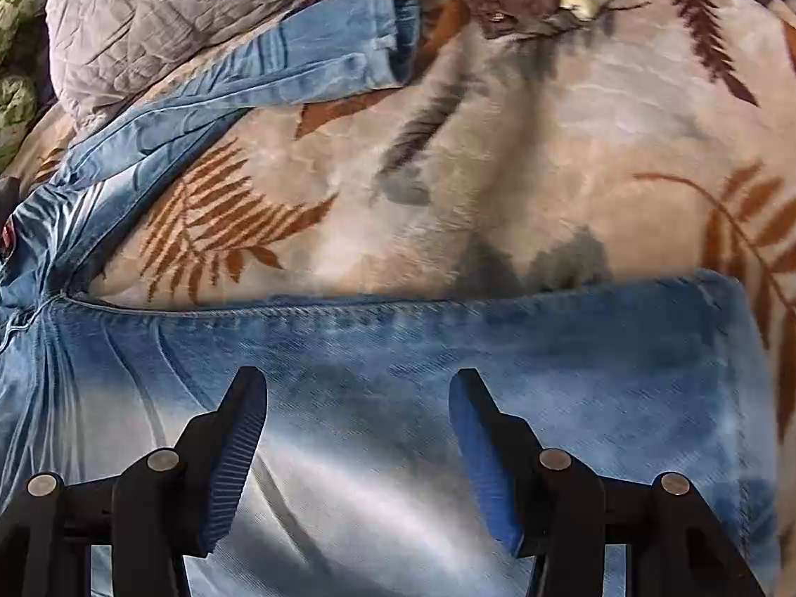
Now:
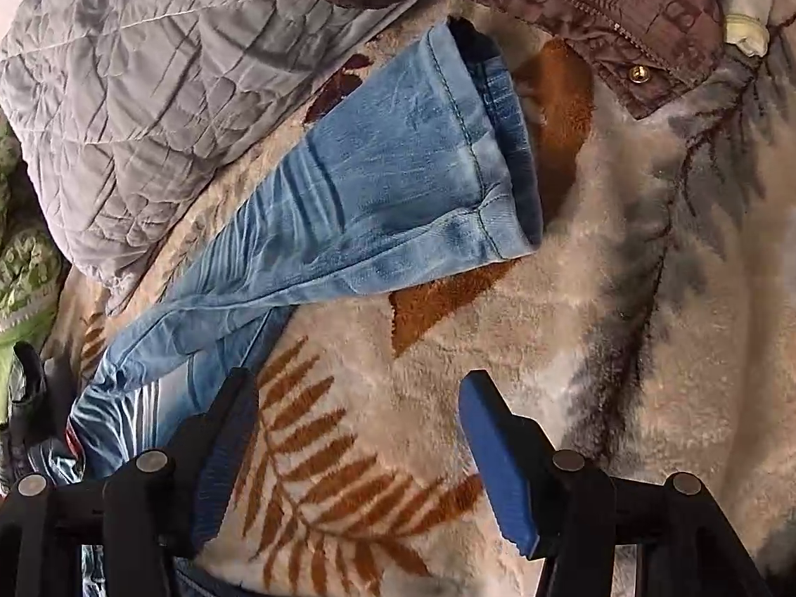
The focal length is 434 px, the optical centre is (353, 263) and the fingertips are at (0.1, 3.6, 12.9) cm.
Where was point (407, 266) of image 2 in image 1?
[318, 80]
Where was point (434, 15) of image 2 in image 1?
out of view
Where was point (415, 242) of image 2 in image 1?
[326, 66]
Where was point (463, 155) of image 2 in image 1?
[373, 43]
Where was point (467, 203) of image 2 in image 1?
[364, 51]
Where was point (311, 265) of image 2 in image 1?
[258, 79]
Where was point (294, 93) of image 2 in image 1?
[279, 3]
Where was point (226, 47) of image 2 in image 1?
out of view
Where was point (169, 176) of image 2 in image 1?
[171, 35]
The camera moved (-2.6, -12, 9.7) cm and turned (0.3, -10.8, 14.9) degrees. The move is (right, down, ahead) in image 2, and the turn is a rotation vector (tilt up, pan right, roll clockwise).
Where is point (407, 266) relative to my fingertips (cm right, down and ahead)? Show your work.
Match in image 1: (318, 80)
Lens distortion: too large to triangulate
Depth: about 18.2 cm
Right of the camera = (x - centre x) * depth / focal length = (407 - 353) * 18.2 / 434 = 2.3 cm
Down from the camera = (y - centre y) * depth / focal length = (266 - 263) * 18.2 / 434 = 0.1 cm
From the fingertips = (right, down, depth) - fingertips = (2.3, 0.1, 18.2) - (0.1, 3.6, 12.9) = (2.2, -3.5, 5.3) cm
Between the fingers? no
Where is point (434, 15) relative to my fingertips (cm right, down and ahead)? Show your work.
Match in image 1: out of view, so can't triangulate
Depth: about 25.5 cm
Right of the camera: about 5.4 cm
Down from the camera: about -16.8 cm
From the fingertips = (right, down, depth) - fingertips = (5.4, -16.8, 25.5) - (0.1, 3.6, 12.9) = (5.3, -20.4, 12.6) cm
Between the fingers? no
